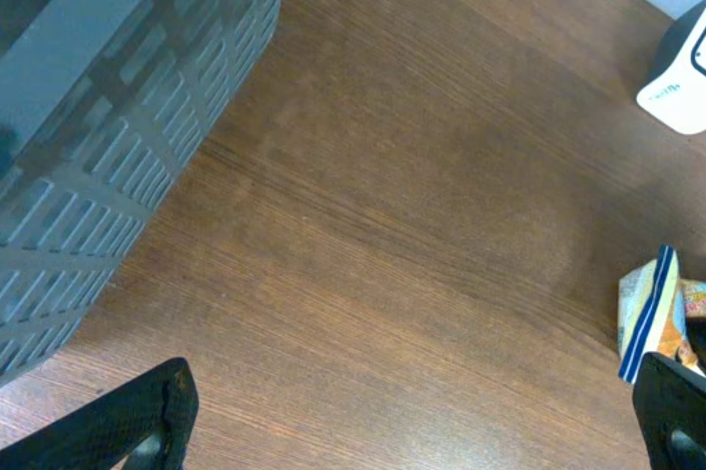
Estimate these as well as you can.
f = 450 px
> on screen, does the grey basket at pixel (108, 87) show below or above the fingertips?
above
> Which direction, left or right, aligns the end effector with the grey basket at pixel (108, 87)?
left
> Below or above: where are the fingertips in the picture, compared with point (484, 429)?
above
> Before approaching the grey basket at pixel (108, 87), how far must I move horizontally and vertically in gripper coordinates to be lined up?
left 0.113 metres, up 0.045 metres
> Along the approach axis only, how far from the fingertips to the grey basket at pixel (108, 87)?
around 0.097 metres
